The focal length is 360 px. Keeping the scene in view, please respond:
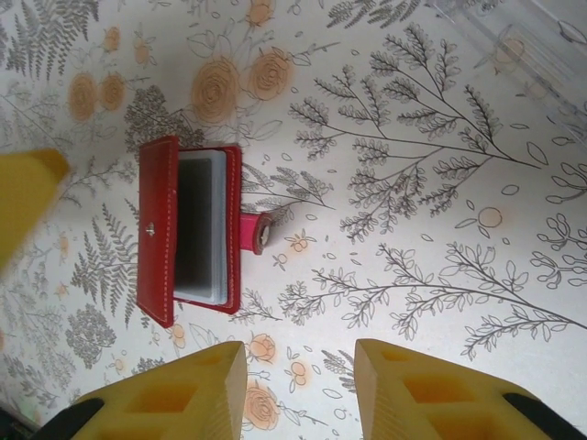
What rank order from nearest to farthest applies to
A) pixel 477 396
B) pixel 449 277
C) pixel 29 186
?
pixel 477 396
pixel 29 186
pixel 449 277

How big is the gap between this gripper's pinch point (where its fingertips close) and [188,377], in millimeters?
32

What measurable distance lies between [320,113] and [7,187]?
0.457 ft

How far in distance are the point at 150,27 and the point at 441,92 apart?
0.207m

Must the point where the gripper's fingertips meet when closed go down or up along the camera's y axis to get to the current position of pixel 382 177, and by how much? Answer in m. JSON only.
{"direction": "up", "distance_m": 0.056}

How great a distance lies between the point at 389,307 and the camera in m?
0.177

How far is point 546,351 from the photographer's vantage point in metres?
0.145

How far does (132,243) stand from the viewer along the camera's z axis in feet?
0.897

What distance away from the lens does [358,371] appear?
89 mm

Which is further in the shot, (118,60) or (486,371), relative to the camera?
(118,60)

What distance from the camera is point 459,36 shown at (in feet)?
0.510

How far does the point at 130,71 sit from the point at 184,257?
14.9 centimetres

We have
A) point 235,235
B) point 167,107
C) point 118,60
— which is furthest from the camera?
point 118,60

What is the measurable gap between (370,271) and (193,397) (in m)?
0.129

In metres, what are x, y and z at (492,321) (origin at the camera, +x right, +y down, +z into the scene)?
(0.086, 0.044, 0.155)

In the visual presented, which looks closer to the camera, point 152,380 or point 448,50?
point 152,380

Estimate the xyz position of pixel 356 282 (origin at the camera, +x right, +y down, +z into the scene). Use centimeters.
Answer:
(3.1, 3.3, 18.5)

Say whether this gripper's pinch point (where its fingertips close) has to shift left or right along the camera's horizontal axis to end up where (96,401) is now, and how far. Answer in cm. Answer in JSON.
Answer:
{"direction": "left", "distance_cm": 3.7}

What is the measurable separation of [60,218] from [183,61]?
19.4cm

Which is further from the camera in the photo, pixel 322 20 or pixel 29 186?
pixel 322 20

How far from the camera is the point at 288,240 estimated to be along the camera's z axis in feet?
0.671

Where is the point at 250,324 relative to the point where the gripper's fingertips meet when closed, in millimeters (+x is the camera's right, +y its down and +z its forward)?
(-29, 29, 127)

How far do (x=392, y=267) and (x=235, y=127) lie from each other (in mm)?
124

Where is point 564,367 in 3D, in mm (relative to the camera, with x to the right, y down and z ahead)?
(108, 59, 143)

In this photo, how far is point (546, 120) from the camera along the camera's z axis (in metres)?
0.142

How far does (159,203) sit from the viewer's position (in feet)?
0.647

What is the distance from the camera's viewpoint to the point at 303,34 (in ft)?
0.633
